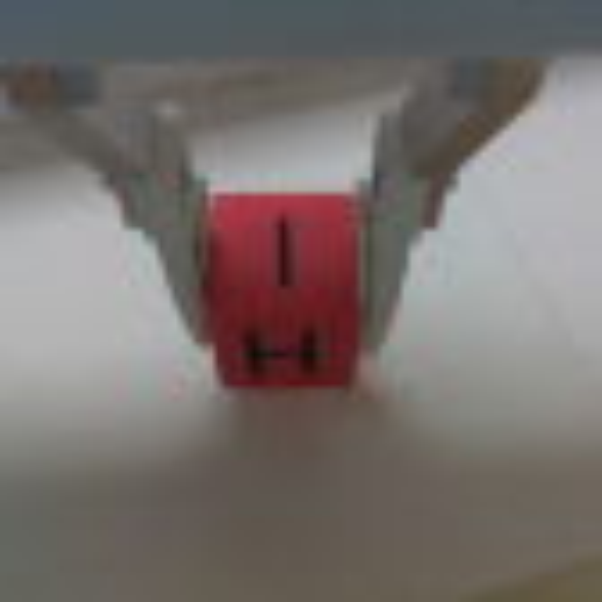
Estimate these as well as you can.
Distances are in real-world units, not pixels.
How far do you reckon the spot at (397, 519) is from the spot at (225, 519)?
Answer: Between the spot at (397, 519) and the spot at (225, 519), the distance is 43 mm.
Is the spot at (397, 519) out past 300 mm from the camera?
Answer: no
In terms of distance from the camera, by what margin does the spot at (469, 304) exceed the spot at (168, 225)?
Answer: The depth gap between the spot at (168, 225) and the farther spot at (469, 304) is 70 mm.
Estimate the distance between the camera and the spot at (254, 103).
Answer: From where the picture was taken, the spot at (254, 103) is about 279 mm away.
